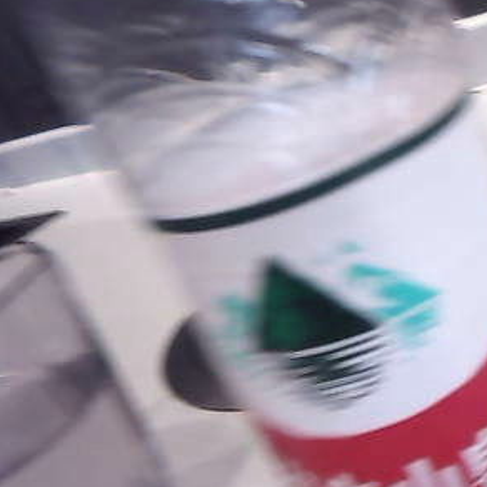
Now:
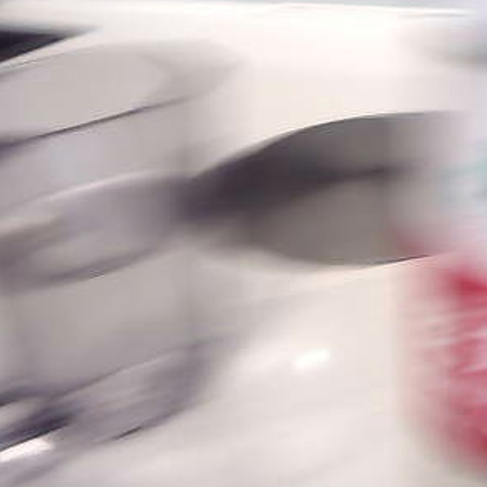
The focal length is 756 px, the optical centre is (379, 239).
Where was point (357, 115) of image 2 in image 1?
hidden
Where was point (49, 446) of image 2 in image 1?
out of view
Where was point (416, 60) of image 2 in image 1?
hidden
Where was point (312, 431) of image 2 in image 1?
out of view
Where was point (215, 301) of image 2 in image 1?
[179, 459]
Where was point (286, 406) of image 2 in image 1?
out of view
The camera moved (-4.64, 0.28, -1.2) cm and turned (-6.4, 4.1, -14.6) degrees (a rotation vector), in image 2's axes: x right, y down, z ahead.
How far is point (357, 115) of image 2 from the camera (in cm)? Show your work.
In image 1: hidden, so can't triangulate
Depth ≈ 47.4 cm
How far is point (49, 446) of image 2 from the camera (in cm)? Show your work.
In image 1: out of view, so can't triangulate
Depth ≈ 23.8 cm
